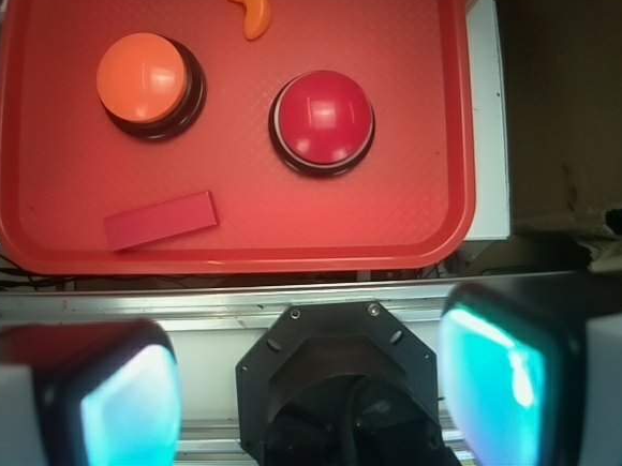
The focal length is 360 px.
Longest side of the block — how long in meters? A rough figure will do. Answer: 0.09
Check whether the width of the block is under 0.01 m. Answer: No
